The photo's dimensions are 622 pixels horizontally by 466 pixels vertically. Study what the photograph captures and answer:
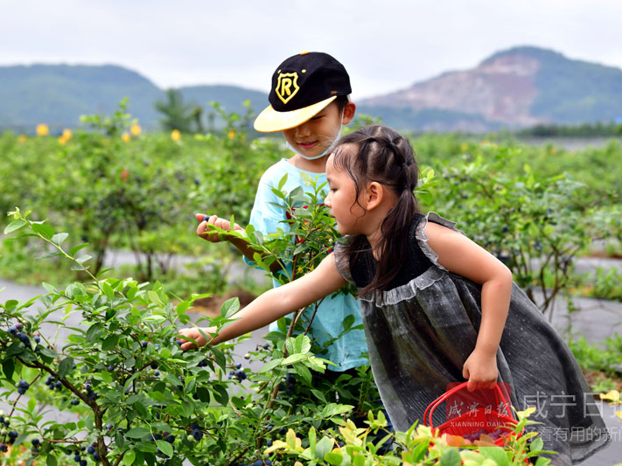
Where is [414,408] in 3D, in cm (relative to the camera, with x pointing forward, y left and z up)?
(151, -26, -44)

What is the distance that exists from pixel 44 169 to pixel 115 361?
28.6 feet

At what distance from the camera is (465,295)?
141 centimetres

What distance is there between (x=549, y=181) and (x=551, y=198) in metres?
0.09

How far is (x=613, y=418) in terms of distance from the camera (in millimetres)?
2912

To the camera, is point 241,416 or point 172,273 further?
point 172,273

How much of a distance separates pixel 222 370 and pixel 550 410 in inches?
33.4

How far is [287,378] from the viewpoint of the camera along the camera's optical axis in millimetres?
1736

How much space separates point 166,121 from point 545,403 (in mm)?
40624

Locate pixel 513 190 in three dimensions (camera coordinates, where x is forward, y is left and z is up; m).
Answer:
(3.26, -1.08, 0.23)

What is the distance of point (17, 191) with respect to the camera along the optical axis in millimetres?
8027

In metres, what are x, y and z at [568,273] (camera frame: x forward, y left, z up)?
(4.08, -1.73, -0.27)

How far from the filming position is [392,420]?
152 centimetres

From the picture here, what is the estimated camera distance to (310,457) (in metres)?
1.07

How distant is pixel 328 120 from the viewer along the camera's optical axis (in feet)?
5.95

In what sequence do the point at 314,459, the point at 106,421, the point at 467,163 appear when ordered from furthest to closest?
the point at 467,163, the point at 106,421, the point at 314,459

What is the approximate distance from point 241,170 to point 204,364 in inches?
122

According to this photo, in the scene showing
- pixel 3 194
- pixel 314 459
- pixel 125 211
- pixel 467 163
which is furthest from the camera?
pixel 3 194

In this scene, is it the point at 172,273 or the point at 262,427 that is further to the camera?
the point at 172,273

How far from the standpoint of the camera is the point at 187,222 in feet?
19.0

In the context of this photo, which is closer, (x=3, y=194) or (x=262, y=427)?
(x=262, y=427)

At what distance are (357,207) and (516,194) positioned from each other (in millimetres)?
2011

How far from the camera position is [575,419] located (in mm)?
1599
